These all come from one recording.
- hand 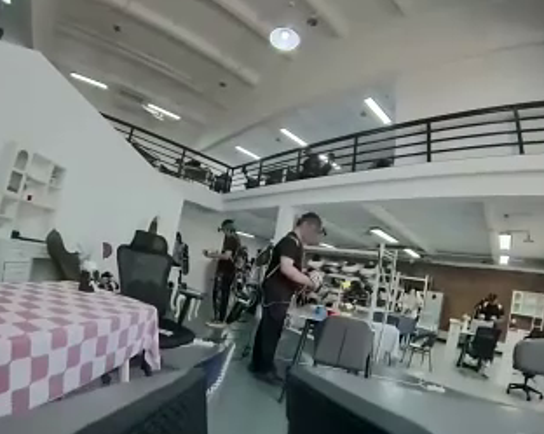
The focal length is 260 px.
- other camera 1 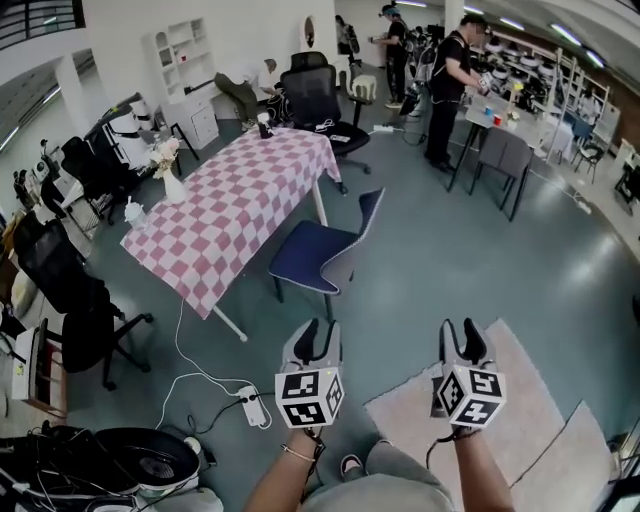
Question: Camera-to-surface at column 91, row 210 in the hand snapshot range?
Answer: 3.44 m

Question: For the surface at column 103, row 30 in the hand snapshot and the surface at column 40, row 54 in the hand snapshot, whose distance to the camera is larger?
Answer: the surface at column 103, row 30 in the hand snapshot

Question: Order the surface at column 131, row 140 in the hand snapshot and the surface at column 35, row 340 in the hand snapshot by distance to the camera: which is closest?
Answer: the surface at column 35, row 340 in the hand snapshot

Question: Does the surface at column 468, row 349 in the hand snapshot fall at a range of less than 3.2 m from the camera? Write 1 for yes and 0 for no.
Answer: 0

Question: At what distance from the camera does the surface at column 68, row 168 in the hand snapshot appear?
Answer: 3.17 m

